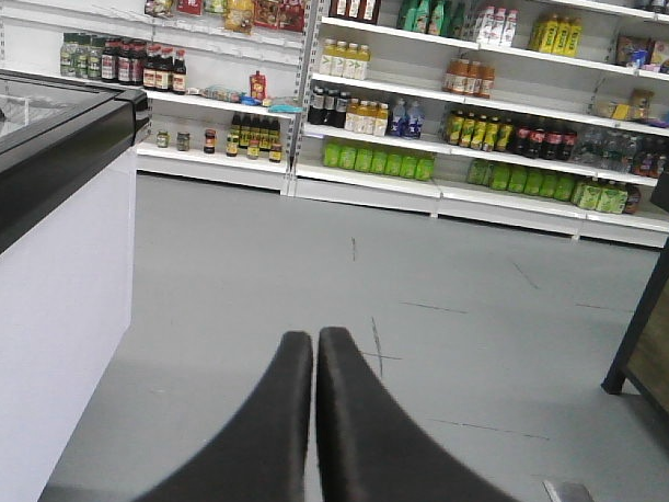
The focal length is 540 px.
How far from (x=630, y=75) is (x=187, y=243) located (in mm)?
2692

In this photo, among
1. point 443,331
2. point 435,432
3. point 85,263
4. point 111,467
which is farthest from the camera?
point 443,331

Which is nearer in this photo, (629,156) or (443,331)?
(443,331)

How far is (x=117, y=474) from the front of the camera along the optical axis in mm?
1250

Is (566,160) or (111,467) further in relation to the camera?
(566,160)

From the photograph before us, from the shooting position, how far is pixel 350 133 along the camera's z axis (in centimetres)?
323.3

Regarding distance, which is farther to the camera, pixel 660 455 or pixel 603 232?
pixel 603 232

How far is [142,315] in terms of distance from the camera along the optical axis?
184.0 cm

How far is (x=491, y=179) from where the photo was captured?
142.32 inches

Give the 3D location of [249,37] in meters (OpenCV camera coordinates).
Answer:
(-0.523, -1.306, 3.270)

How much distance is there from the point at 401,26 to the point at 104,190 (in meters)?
2.666

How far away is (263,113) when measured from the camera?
10.276ft

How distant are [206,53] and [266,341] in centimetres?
220.3

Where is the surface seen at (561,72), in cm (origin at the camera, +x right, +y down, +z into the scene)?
(141.4, -111.4, 342.4)

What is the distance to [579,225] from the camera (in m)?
3.458

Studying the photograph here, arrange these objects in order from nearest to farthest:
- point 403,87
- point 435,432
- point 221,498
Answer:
point 221,498 → point 435,432 → point 403,87

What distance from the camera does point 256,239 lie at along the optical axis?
260.1 centimetres

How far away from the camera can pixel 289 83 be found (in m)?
3.420

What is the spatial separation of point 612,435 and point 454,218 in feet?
6.126

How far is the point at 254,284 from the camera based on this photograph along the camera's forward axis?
2184mm

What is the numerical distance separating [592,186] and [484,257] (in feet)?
3.530

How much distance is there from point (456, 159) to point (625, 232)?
44.67 inches

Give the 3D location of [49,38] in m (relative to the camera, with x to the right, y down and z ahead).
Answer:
(-1.705, -1.271, 3.171)
